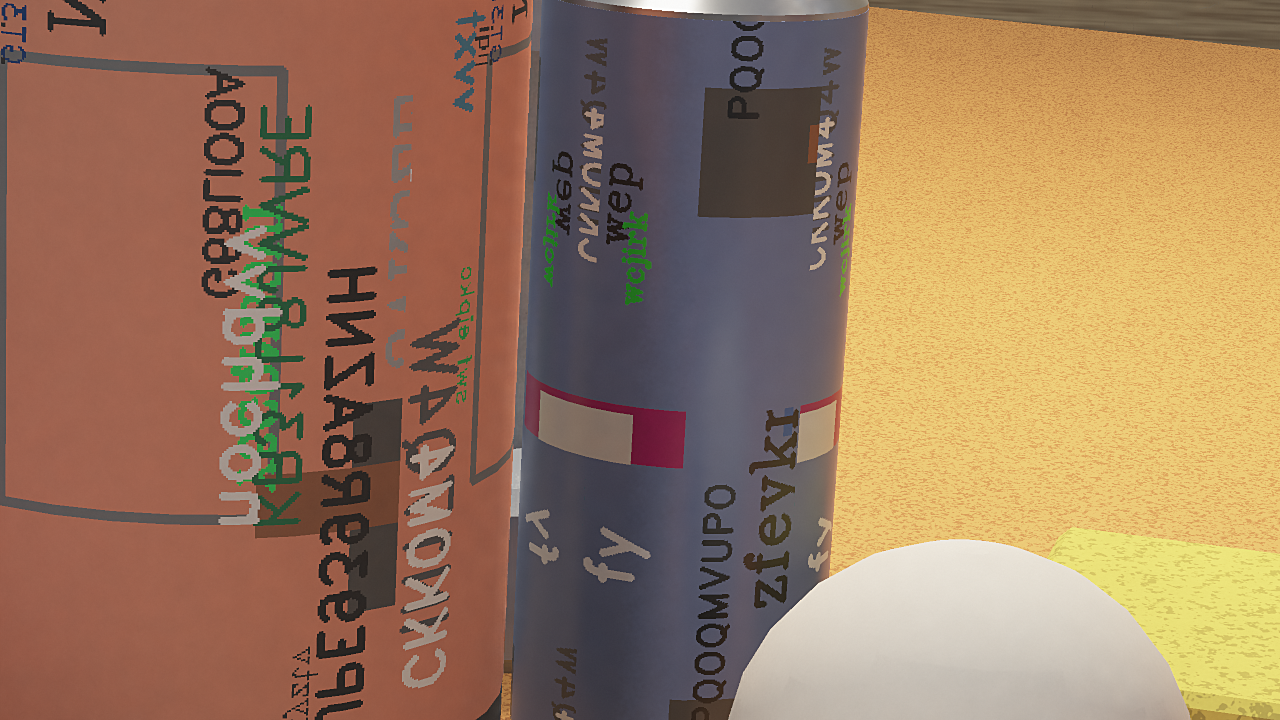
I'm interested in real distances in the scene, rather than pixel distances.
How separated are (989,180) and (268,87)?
2.392ft

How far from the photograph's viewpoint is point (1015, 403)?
2.562ft

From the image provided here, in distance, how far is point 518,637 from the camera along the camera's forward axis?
523 mm

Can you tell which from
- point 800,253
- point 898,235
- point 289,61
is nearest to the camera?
point 289,61

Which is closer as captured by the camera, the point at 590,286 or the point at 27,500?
the point at 27,500

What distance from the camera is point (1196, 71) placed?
1384mm

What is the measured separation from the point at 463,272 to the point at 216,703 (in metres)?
0.06

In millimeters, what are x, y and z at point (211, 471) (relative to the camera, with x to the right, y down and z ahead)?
(-54, 14, 390)

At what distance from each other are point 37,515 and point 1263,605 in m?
0.23

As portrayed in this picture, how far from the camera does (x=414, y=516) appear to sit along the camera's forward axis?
1.330 ft

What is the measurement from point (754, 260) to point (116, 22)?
0.466 ft

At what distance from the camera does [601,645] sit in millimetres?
506

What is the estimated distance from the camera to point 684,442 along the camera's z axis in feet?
1.62

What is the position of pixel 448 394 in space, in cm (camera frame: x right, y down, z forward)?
(-2.5, 0.5, 40.6)

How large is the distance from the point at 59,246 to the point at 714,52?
132mm

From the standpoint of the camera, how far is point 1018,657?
40.8 centimetres

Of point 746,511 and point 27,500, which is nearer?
point 27,500

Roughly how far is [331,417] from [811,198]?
12.4cm

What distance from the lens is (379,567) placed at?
403mm

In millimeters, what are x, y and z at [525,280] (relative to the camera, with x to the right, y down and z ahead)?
(-21, -15, 574)

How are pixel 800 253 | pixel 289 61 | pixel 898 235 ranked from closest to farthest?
pixel 289 61
pixel 800 253
pixel 898 235

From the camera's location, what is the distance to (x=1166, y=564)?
0.55 metres
